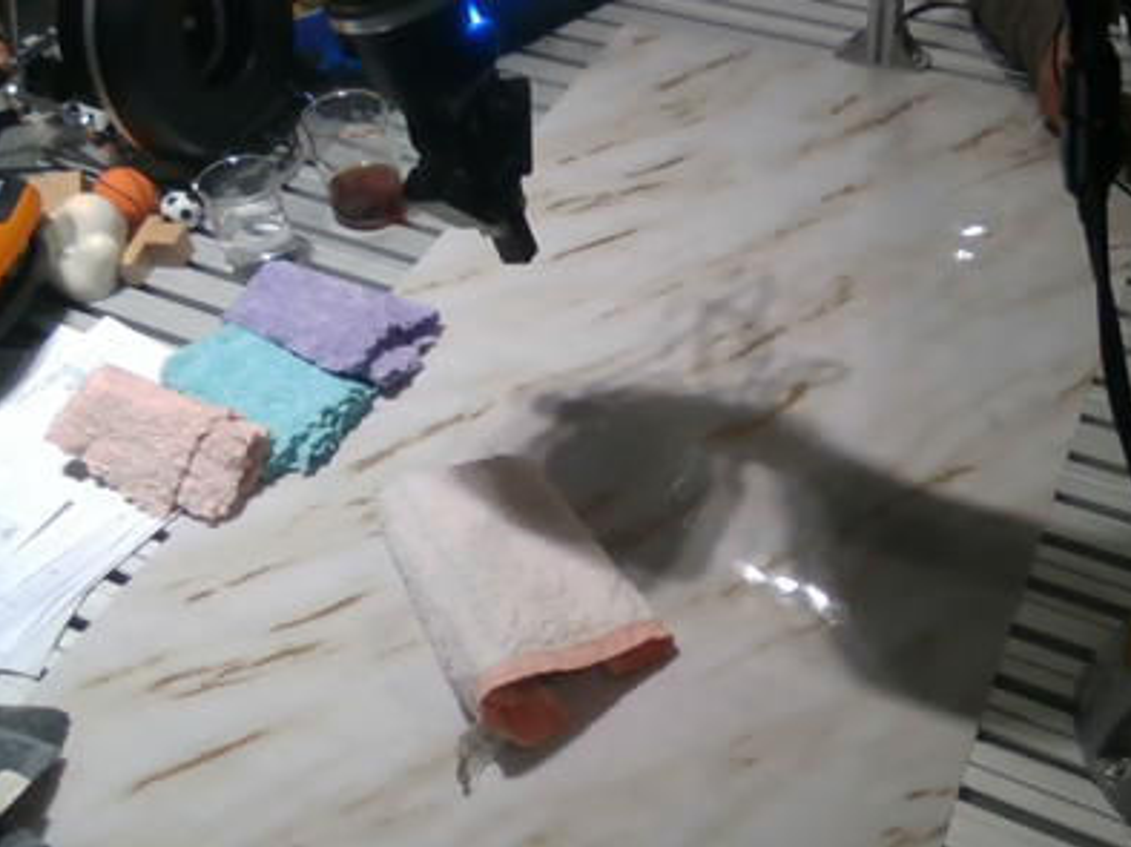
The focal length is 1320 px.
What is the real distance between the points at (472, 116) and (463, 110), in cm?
0.8
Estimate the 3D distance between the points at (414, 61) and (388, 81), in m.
0.023
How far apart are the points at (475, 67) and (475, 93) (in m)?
0.042
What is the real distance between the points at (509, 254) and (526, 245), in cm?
1.4
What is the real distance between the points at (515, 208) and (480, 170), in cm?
4.8
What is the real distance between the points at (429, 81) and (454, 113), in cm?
3.3
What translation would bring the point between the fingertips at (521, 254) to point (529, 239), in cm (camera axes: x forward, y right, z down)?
-0.6, 0.6, -0.8
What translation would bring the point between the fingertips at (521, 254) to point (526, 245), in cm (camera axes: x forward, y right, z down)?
-1.4, 0.5, -0.3
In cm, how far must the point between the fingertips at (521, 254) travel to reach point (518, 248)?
1.7
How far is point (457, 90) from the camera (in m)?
0.733
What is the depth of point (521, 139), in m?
0.819
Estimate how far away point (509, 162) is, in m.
0.801
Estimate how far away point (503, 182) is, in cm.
81.8
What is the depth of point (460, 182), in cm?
79.4
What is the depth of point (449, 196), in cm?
75.4
